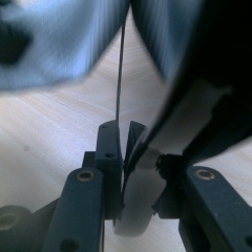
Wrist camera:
Input: Is the point at column 84, row 104 further away from the camera than the cloth near column 37, row 47? Yes or no?
Output: yes
Input: Less than 10 centimetres from the camera: is that where the point at column 224, row 155 is? Yes or no?
Output: no
Input: How much distance separates the camera from the point at column 95, row 132 (cm)?
Output: 21.7 centimetres
Input: depth of the point at column 25, row 18
Measure in cm.
Output: 10.8 centimetres
Input: For the point at column 130, row 26 and the point at column 42, row 86, whose distance to the camera is larger?
Output: the point at column 130, row 26
Input: Can you tell how far the point at column 155, row 232 is from the camera (cm)?
Output: 16.3 centimetres
Input: The point at column 155, row 232 is how far from the point at column 42, row 86 (cm)?
Output: 12.5 centimetres
